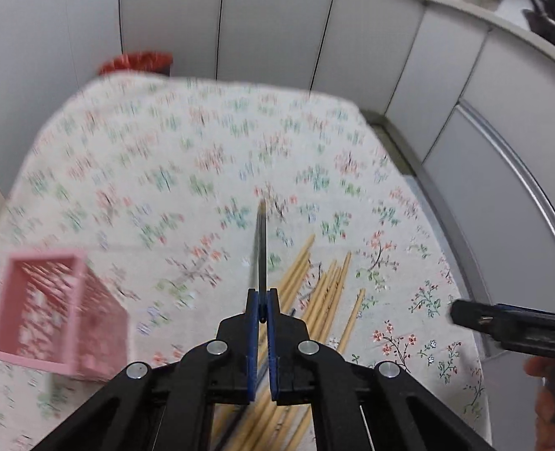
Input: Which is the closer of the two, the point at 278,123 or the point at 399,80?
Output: the point at 278,123
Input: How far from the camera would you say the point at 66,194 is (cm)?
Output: 25.4 cm
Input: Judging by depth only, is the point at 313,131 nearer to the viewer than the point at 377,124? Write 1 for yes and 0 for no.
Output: 1
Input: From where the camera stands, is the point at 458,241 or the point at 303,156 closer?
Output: the point at 303,156
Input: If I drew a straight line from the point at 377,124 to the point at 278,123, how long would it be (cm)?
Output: 96.5 cm
